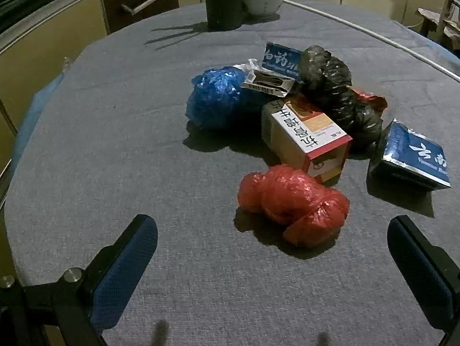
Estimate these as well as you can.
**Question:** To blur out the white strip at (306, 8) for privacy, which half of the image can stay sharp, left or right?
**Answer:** left

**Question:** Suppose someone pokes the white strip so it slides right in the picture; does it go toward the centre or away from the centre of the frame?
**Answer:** away from the centre

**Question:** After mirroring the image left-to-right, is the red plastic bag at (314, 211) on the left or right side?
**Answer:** left

